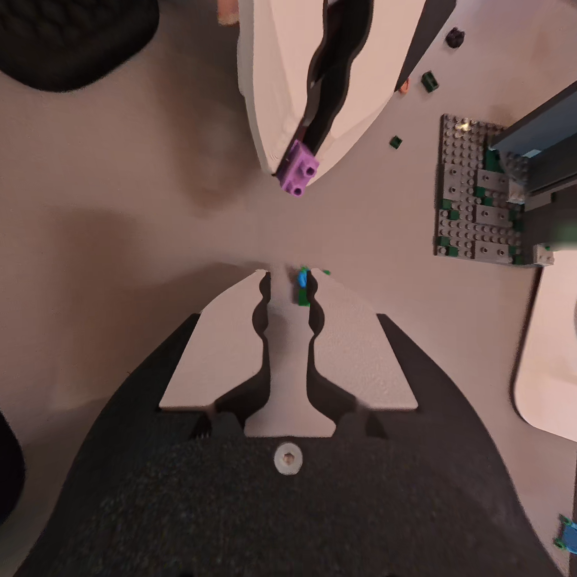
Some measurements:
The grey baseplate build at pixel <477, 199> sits 212 millimetres from the camera.
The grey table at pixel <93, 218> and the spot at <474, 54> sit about 361 millimetres from each other.
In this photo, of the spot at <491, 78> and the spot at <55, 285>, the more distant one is the spot at <491, 78>.
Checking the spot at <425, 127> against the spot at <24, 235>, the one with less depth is the spot at <24, 235>.
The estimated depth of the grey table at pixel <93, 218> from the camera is 173 millimetres.
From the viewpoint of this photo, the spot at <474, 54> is 227 millimetres away.
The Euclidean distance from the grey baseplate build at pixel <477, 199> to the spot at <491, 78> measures 124 millimetres.
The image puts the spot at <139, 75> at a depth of 183 millimetres.
